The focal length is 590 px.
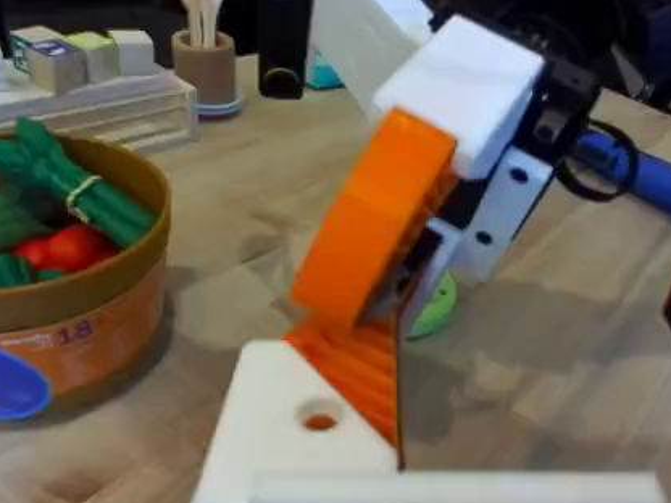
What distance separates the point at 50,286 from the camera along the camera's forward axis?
0.833 feet

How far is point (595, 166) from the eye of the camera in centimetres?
64.2

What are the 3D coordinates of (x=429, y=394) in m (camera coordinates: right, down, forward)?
(0.059, 0.089, 0.360)

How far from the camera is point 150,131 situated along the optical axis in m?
0.55

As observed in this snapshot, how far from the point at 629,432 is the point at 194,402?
0.27 metres

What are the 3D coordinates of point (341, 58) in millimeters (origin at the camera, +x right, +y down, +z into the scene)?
(3, -90, 280)

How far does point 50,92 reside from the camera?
1.603ft

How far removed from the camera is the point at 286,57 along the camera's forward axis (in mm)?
320

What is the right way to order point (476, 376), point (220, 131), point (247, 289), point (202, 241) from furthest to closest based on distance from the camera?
point (220, 131)
point (202, 241)
point (247, 289)
point (476, 376)

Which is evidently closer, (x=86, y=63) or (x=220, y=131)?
(x=86, y=63)

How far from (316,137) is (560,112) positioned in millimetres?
436

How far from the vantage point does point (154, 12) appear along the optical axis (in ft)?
11.18

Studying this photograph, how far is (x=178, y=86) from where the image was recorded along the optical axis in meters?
0.54

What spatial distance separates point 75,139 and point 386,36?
19.9cm

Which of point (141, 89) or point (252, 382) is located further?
point (141, 89)

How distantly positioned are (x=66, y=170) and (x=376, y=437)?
0.28 m

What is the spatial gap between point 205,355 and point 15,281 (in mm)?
110

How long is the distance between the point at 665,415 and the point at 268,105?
48.9 centimetres

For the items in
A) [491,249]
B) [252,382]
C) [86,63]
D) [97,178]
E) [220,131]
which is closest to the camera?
[252,382]

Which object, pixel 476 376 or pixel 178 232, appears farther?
pixel 178 232

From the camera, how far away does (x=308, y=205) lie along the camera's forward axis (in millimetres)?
512

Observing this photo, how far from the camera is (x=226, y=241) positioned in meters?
0.45

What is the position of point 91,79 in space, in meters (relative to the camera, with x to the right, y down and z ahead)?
(-0.200, -0.141, 0.511)
